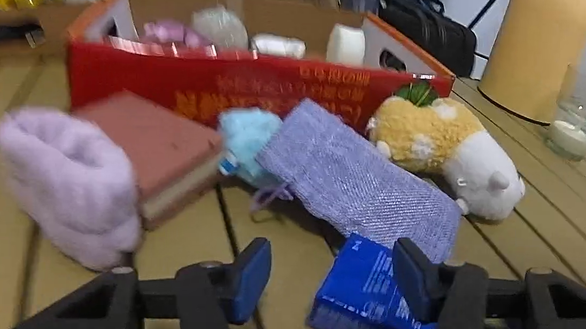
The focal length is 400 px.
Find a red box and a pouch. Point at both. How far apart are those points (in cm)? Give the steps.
Red box: pixel (262, 92), depth ≈ 30.0 cm
Pouch: pixel (355, 180), depth ≈ 23.5 cm
Gap in the image plane ≈ 9.2 cm
Depth gap = 30.0 - 23.5 = 6.5 cm
Total distance = √(gap in the image plane² + depth gap²) = √(9.2² + 6.5²) = 11.3 cm
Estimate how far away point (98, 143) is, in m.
0.173
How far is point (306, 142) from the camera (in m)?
0.233
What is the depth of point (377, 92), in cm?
32.9
